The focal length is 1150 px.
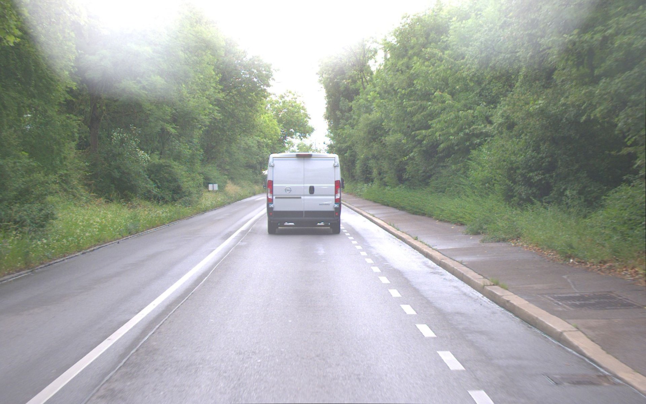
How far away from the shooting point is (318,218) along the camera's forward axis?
100 ft

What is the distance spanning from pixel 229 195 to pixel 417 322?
64.7 meters

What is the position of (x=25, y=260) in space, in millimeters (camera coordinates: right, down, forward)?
(-5414, 1143, 21160)

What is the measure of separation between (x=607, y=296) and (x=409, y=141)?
37.5 meters

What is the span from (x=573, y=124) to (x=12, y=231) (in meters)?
12.3

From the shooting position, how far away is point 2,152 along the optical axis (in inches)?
988

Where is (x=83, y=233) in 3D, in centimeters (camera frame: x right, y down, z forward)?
(-572, 85, 2775)

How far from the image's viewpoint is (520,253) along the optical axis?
21.5m

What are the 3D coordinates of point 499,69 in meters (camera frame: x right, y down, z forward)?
(4.82, -3.44, 31.13)

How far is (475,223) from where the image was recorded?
3002 cm

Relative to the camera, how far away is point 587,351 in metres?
10.4

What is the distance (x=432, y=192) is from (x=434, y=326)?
32692 millimetres

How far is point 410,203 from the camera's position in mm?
46453

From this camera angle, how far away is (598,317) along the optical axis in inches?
487

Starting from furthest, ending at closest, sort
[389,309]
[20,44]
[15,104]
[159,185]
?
[159,185]
[15,104]
[20,44]
[389,309]

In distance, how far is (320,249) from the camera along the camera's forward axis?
25.4 meters

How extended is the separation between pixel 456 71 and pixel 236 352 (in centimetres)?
2782

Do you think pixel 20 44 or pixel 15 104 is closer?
pixel 20 44

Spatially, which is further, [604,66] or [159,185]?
[159,185]

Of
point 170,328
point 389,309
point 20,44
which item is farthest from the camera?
point 20,44

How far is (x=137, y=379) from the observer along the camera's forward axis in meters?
9.17

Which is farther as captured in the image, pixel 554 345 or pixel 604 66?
pixel 604 66

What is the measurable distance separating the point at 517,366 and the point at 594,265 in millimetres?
8372
